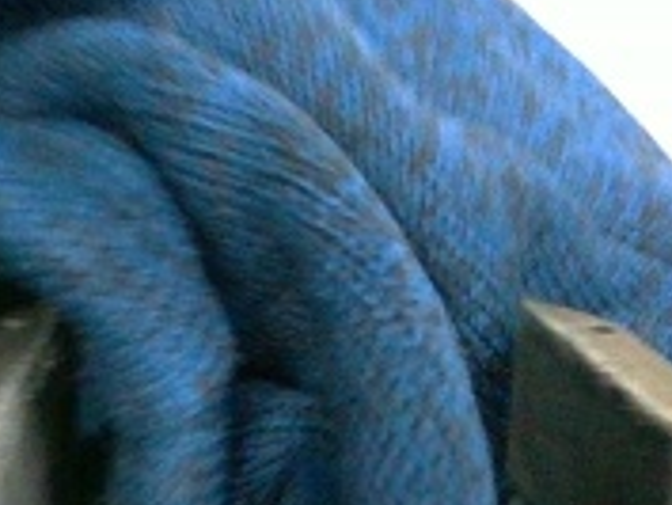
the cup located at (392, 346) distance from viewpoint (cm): cup not visible
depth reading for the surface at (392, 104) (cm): 11.1
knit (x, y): (271, 427)
